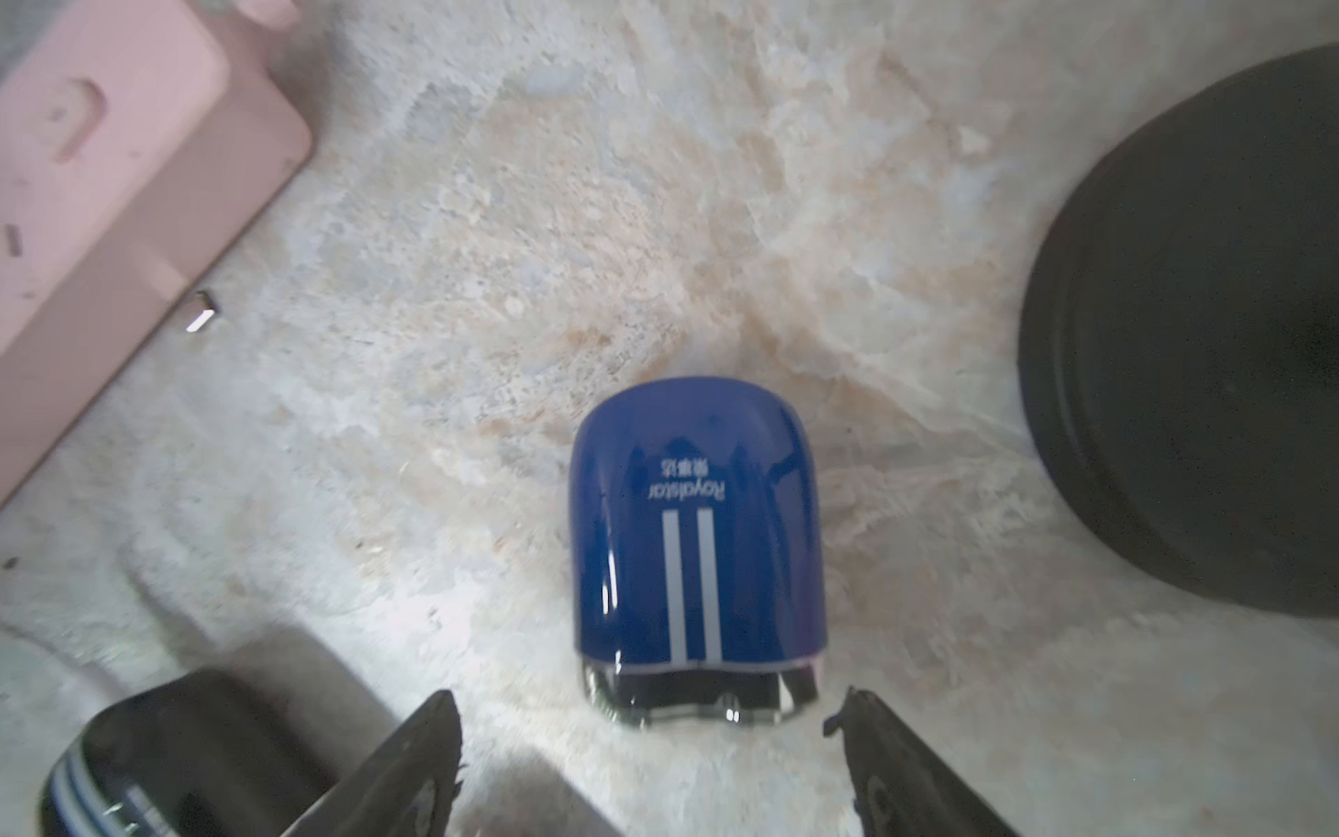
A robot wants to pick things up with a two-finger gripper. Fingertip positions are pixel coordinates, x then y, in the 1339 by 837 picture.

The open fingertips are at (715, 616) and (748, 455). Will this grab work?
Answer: No

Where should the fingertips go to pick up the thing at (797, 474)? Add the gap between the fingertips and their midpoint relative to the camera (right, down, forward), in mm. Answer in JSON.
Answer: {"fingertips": [[541, 535], [848, 530]], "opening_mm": 76, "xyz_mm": [10, 21, 118]}

